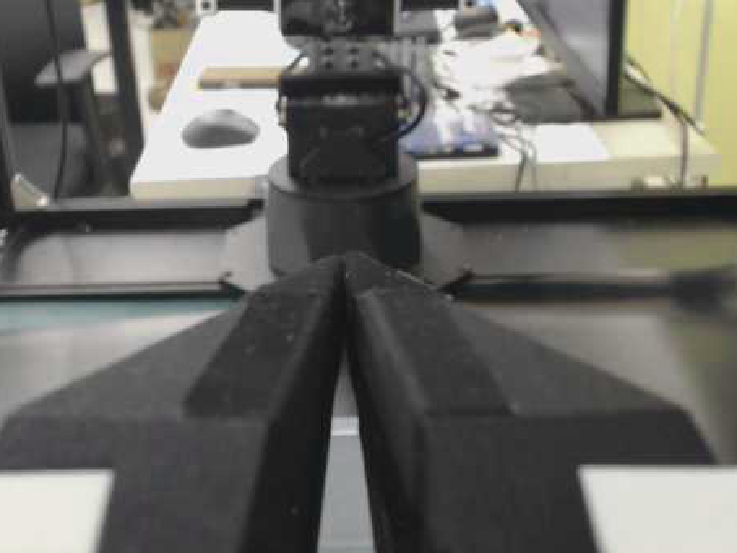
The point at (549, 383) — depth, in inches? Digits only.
3.7

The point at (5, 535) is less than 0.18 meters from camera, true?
Yes.

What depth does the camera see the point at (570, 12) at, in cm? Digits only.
118.7

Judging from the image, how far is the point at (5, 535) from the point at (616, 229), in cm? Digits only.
88.2

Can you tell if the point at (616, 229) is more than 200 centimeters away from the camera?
No.

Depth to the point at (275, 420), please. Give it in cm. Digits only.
8.9

